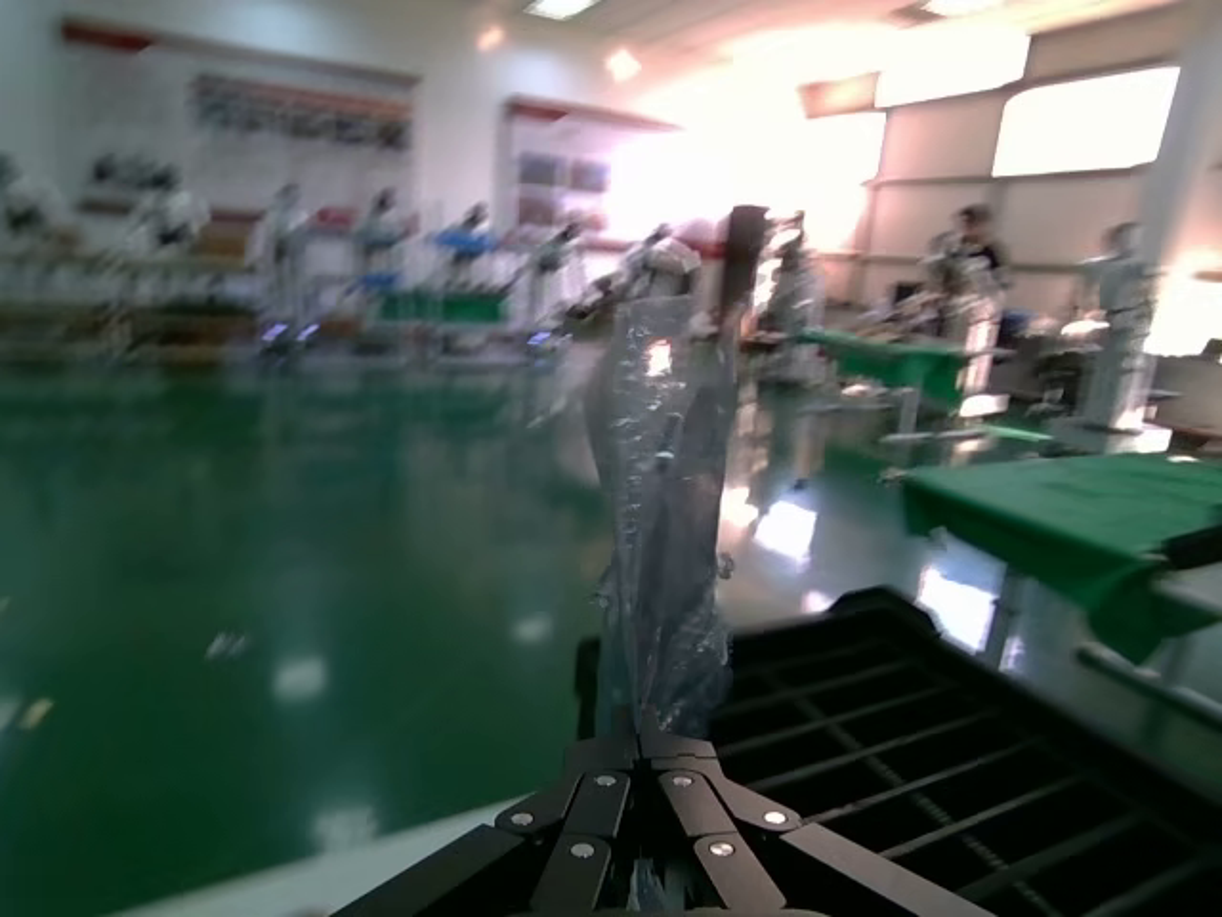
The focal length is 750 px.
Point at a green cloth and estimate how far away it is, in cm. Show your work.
Position in the image: (930, 363)
Endpoints: (804, 331), (958, 378)
Size in pixels = √((958 − 804)² + (378 − 331)²) = 161 px
Real size ≈ 122.2 cm
Depth = focal length × real size / size in pixels = 750 × 122.2 / 161 = 569.3 cm
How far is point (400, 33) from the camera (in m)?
6.42
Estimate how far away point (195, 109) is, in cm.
599.4
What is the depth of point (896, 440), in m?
5.16
